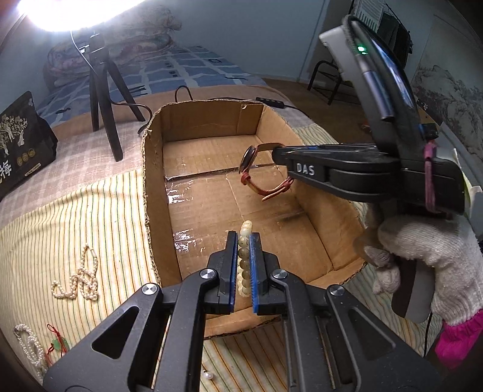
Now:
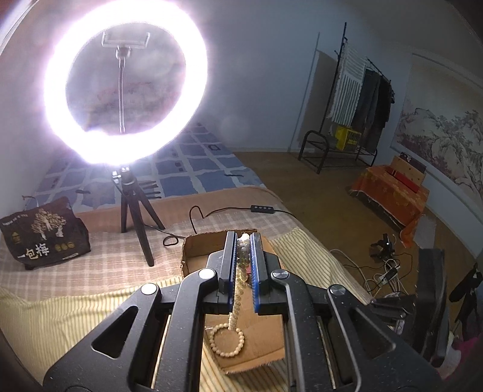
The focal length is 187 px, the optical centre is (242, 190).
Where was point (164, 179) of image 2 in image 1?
[155, 84]
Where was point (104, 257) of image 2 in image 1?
[67, 160]
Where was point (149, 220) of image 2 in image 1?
[128, 114]
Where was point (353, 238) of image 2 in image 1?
hidden
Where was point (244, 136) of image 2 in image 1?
[249, 61]
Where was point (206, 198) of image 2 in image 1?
[200, 91]
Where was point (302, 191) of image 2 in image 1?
[312, 117]
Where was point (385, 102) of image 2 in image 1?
[402, 50]
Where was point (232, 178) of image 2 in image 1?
[234, 80]
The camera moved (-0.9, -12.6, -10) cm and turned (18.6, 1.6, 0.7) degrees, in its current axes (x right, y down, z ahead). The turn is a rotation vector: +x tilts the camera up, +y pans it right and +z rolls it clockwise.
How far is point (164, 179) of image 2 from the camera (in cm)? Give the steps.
Match in image 1: (155, 84)
Lens distortion: too large to triangulate
Estimated depth: about 63.8 cm
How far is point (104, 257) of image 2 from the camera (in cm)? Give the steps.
Match in image 1: (67, 160)
Lens distortion: too large to triangulate
Estimated depth: about 30.7 cm
